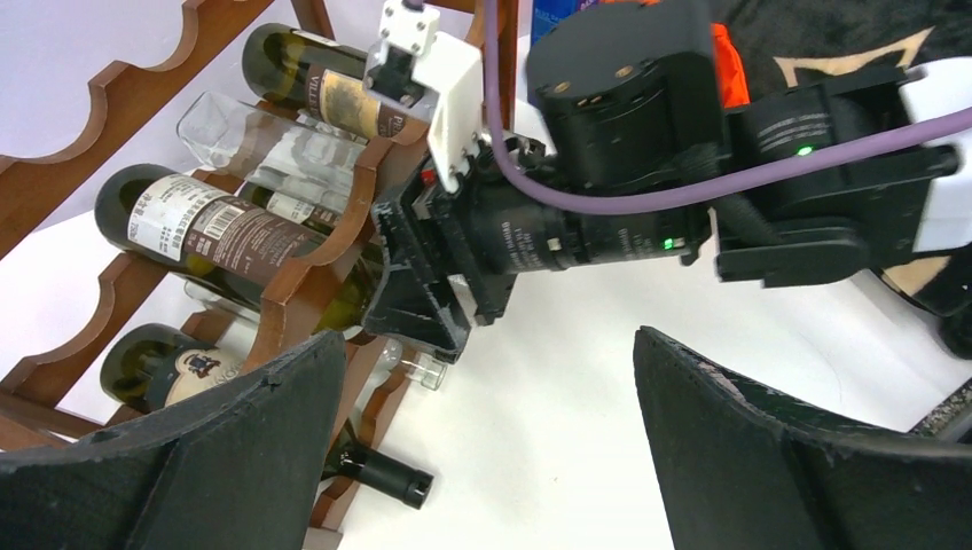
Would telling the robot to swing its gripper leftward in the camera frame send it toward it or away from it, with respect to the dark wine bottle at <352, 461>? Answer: toward it
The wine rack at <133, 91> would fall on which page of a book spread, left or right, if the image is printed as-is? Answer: left
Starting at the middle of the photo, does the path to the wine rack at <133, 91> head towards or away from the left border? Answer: towards
